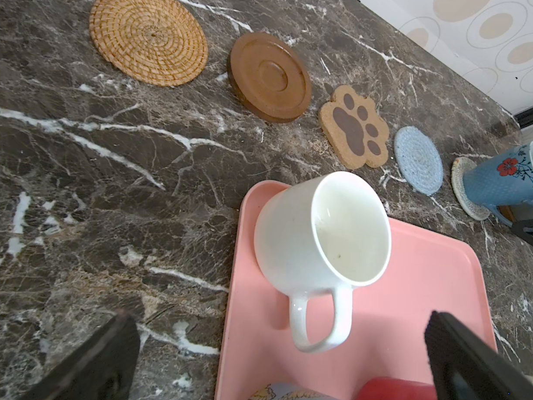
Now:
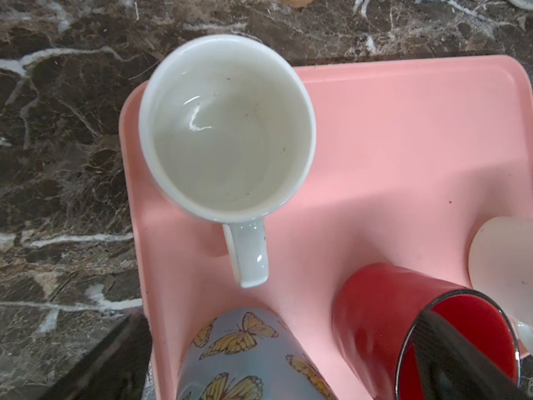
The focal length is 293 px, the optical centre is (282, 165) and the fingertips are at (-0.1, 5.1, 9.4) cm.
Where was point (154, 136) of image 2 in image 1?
[310, 216]
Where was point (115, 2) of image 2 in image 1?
[252, 128]
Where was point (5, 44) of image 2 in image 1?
[185, 127]
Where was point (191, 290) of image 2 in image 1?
[251, 354]
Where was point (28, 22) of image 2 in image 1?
[202, 120]
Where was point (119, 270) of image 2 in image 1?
[203, 314]
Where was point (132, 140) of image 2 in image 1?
[245, 215]
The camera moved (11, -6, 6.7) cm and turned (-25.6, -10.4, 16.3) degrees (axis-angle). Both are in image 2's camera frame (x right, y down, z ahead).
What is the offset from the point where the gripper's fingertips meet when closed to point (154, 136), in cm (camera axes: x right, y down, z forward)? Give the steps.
In image 1: (310, 216)
Lens distortion: small
Corrected for the turn = (310, 216) rotated by (25.6, 10.4, -16.3) degrees = (362, 64)
Disparity in x = 362 − 154 = 208 px
Pixels from centre = 362 − 282 = 80 px
Depth = (focal length × move right − pixels from centre × move ahead) / disparity = (293 × 11 − 80 × 6.7) / 208 = (3223 − 536) / 208 = 2687 / 208 = 12.9 cm
Right of the camera = (x − centre x) × depth / focal length = (154 − 282) × 12.9 / 293 = -5.6 cm
Down from the camera = (y − centre y) × depth / focal length = (136 − 165) × 12.9 / 293 = -1.3 cm
Offset = (right, down, depth) − fingertips = (-5.6, -1.3, 12.9) − (-0.1, 5.1, 9.4) = (-5.5, -6.4, 3.5) cm
Would the fingertips close on that exact spot? no
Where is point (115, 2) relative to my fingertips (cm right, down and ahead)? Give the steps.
In image 1: (252, 128)
Lens distortion: small
Corrected for the turn = (252, 128) rotated by (25.6, 10.4, -16.3) degrees = (273, -17)
Disparity in x = 273 − 115 = 158 px
Pixels from centre = 273 − 282 = -9 px
Depth = (focal length × move right − pixels from centre × move ahead) / disparity = (293 × 11 − (-9) × 6.7) / 158 = (3223 − (-60.3)) / 158 = 3283.3 / 158 = 20.8 cm
Right of the camera ≈ -11.8 cm
Down from the camera ≈ -10.8 cm
Offset = (right, down, depth) − fingertips = (-11.8, -10.8, 20.8) − (-0.1, 5.1, 9.4) = (-11.7, -15.9, 11.4) cm
Would the fingertips close on that exact spot? no
